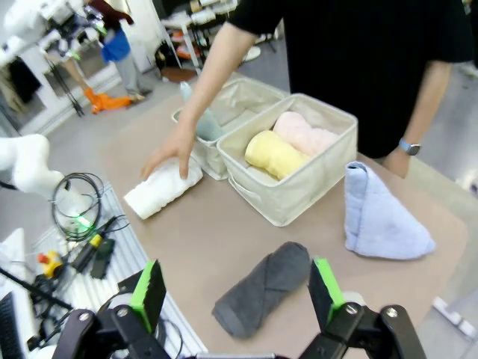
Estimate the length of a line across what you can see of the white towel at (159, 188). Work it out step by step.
Actual span ~ 20.8 cm
Opposite edges: (132, 209), (195, 162)
Span in pixels = sqrt((195 - 132)**2 + (209 - 162)**2) = 79 px
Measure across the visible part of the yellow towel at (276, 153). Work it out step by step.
Actual span ~ 8.2 cm
Opposite edges: (265, 169), (285, 141)
Span in pixels = sqrt((285 - 265)**2 + (169 - 141)**2) = 34 px
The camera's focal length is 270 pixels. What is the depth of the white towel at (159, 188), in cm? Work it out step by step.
Depth = focal length * actual span / span in pixels = 270 * 20.8 / 79 = 71.1 cm
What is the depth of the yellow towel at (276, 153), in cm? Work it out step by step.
Depth = focal length * actual span / span in pixels = 270 * 8.2 / 34 = 65.1 cm
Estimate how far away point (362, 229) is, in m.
0.47
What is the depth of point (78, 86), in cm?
360.9
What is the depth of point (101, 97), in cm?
330.9
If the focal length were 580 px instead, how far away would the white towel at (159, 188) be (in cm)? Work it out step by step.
Depth = focal length * actual span / span in pixels = 580 * 20.8 / 79 = 152.7 cm
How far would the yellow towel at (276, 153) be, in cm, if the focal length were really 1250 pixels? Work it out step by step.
Depth = focal length * actual span / span in pixels = 1250 * 8.2 / 34 = 301.5 cm
